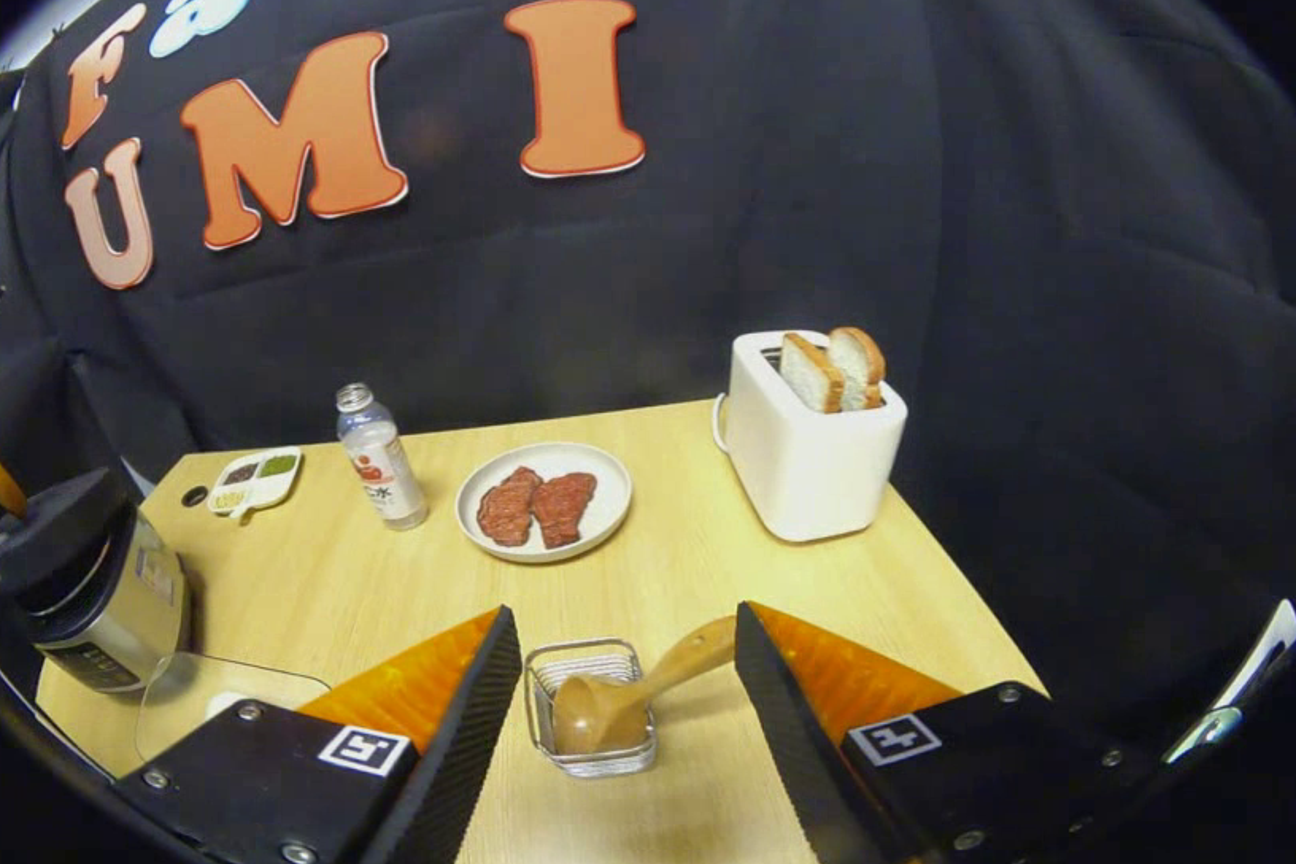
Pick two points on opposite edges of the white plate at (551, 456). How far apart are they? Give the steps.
True span ~ 19.9 cm
Edge pixels: (456, 511), (631, 494)
Span in pixels = sqrt((631 - 456)**2 + (511 - 494)**2) = 176 px
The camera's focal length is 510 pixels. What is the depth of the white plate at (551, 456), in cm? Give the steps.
Distance = focal length * true span / span in pixels = 510 * 19.9 / 176 = 57.7 cm
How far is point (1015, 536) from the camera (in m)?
0.572
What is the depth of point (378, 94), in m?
0.508
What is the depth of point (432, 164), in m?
0.578
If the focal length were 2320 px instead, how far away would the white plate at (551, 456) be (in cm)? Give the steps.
Distance = focal length * true span / span in pixels = 2320 * 19.9 / 176 = 262.3 cm
